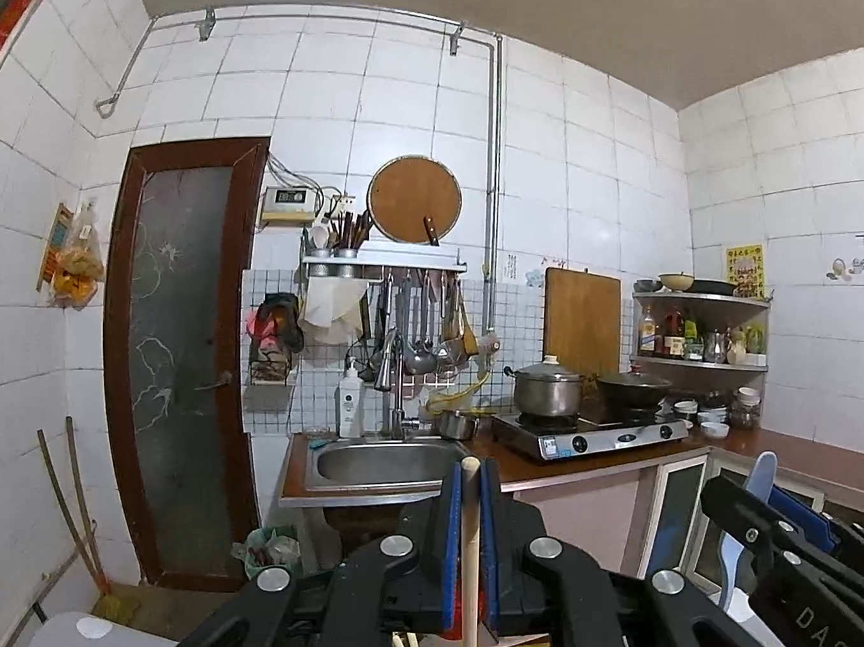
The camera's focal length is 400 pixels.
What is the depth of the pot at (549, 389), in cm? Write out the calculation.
Physical span ≈ 22.6 cm
Edges: (515, 386), (582, 386)
Apparent span = 582 - 515 = 67 px
Distance from the camera = focal length * physical span / apparent span = 400 * 22.6 / 67 = 134.9 cm
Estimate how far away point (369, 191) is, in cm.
132.7
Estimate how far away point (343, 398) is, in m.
1.341
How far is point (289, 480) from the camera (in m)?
0.904
